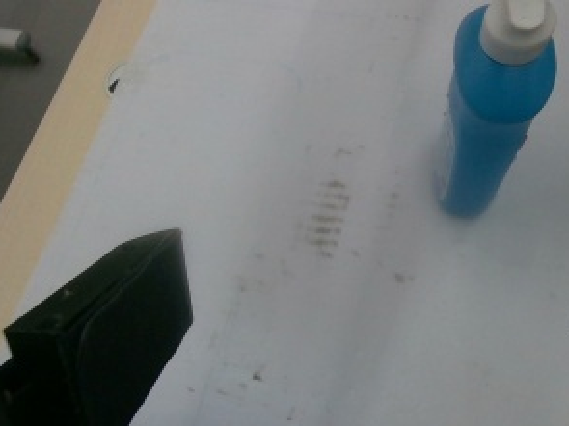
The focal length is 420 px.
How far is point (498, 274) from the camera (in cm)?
34.8
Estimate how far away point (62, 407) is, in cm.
6.2
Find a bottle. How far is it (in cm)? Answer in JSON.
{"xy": [504, 74], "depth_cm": 21.0}
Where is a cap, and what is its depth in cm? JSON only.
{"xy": [519, 20], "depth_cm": 18.5}
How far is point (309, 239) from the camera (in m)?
0.375
